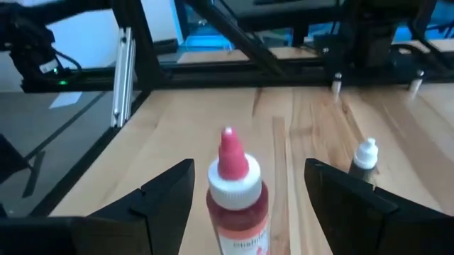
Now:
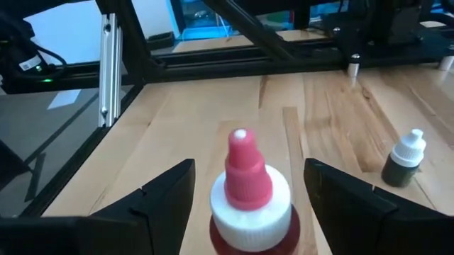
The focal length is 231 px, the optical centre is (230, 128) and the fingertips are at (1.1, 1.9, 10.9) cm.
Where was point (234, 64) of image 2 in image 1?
[232, 76]
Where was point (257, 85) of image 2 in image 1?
[252, 96]
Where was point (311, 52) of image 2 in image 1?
[300, 69]
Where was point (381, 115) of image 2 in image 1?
[354, 127]
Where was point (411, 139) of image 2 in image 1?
[367, 146]
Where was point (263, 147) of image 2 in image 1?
[252, 149]
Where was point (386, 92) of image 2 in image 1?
[362, 107]
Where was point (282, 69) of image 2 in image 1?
[275, 83]
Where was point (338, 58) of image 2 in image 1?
[323, 76]
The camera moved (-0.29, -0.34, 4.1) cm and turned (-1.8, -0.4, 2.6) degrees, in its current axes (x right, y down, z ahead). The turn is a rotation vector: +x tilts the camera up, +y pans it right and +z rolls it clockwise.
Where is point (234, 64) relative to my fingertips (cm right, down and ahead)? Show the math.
Match in image 1: (232, 76)
Lens distortion: small
Without the rotation = (232, 76) rotated by (1.8, 0.4, -2.6) degrees = (231, 68)
Disparity in y = 68 - 64 = 4 px, too small to triangulate
Depth ≈ 34.4 cm
Right of the camera = (x - centre x) × depth / focal length = (234 - 230) × 34.4 / 231 = 0.6 cm
Down from the camera = (y - centre y) × depth / focal length = (64 - 128) × 34.4 / 231 = -9.5 cm
Offset = (right, down, depth) - fingertips = (0.6, -9.5, 34.4) - (1.1, 1.9, 10.9) = (-0.5, -11.4, 23.5) cm
Is that point where the fingertips would close? no
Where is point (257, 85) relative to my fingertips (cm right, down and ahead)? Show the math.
Match in image 1: (252, 96)
Lens distortion: small
Without the rotation = (252, 96) rotated by (1.8, 0.4, -2.6) degrees = (252, 88)
Disparity in x = 252 - 257 = -5 px, too small to triangulate
Depth ≈ 32.0 cm
Right of the camera = (x - centre x) × depth / focal length = (257 - 230) × 32.0 / 231 = 3.7 cm
Down from the camera = (y - centre y) × depth / focal length = (85 - 128) × 32.0 / 231 = -6.0 cm
Offset = (right, down, depth) - fingertips = (3.7, -6.0, 32.0) - (1.1, 1.9, 10.9) = (2.6, -7.9, 21.1) cm
Is that point where the fingertips would close? no
